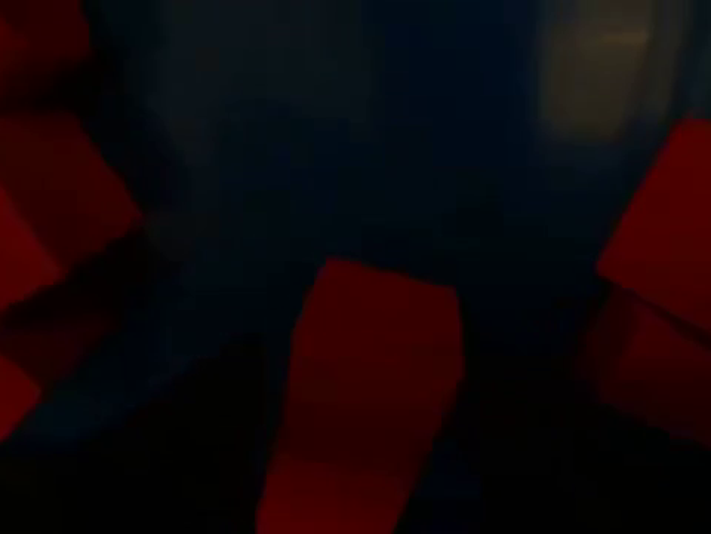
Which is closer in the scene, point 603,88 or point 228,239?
point 603,88

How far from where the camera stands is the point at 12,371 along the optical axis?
92mm

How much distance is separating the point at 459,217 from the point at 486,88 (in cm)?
2.4

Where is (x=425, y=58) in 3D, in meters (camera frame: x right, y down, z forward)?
(0.012, -0.036, 0.084)

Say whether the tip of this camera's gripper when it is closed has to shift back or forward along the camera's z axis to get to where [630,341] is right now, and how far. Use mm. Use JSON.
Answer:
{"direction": "back", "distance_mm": 23}

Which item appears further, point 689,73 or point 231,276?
point 231,276

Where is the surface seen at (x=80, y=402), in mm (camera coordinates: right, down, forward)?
(-80, 40, 133)

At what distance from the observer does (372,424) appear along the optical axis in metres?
0.089

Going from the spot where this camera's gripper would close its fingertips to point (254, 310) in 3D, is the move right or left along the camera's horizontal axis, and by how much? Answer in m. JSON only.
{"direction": "left", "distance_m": 0.026}

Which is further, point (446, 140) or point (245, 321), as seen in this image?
point (245, 321)

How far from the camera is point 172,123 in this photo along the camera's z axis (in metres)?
0.096

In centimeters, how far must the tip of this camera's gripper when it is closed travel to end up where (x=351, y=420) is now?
2.2

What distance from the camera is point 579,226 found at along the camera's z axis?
3.66 inches

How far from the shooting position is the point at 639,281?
8.6 centimetres

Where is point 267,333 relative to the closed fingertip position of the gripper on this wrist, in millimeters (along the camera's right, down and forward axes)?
(-23, -4, 6)

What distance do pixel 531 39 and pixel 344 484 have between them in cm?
8.8

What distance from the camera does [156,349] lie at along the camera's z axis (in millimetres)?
125

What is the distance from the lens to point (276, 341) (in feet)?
0.382

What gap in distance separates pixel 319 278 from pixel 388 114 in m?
0.034

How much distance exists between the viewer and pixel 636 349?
0.087 metres

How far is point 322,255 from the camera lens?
10.5cm

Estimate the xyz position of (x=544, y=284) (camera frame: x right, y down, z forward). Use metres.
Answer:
(0.038, 0.003, 0.100)

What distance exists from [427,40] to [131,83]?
59 millimetres

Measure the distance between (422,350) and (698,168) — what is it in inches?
2.12

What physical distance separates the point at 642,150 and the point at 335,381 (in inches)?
2.62
